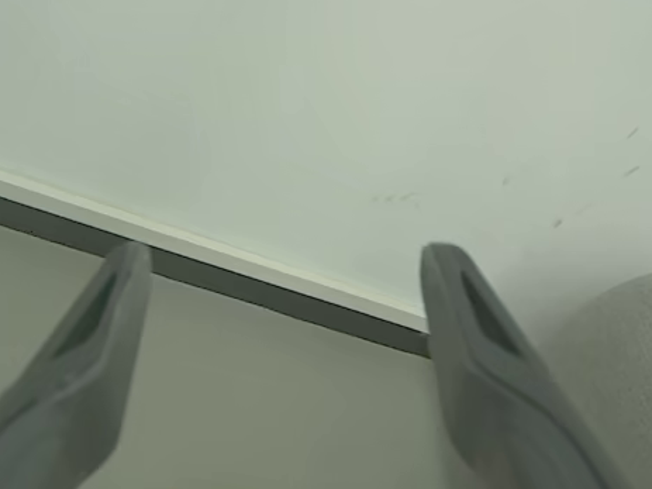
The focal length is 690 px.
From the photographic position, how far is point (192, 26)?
60.9 centimetres

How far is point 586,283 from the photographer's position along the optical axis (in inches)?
33.00

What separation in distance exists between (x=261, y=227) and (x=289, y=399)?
0.192 metres

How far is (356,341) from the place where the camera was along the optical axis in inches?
34.09

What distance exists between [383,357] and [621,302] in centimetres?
30.3

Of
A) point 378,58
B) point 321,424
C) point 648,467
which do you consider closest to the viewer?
point 648,467

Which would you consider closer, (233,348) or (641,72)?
(641,72)

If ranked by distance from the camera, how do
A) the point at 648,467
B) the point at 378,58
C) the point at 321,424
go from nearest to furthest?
the point at 648,467 → the point at 378,58 → the point at 321,424

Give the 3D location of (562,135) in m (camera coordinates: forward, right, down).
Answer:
(0.715, 0.245, -0.112)

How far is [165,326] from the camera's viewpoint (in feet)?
2.398

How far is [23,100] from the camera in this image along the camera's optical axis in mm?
632

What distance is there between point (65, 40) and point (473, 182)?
0.436m

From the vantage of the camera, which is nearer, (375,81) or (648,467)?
(648,467)

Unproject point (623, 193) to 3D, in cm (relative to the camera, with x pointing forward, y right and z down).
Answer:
(76.5, 32.8, -5.6)

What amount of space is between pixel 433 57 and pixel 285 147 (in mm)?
168

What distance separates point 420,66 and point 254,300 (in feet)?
1.094

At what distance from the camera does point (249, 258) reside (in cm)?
76.5

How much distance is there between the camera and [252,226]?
0.746m

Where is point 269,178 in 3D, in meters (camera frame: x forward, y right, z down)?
(0.713, -0.058, -0.070)

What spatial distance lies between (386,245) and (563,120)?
0.748 ft

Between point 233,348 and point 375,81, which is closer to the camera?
point 375,81

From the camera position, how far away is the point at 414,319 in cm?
83.2

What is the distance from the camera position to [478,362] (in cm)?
8.6
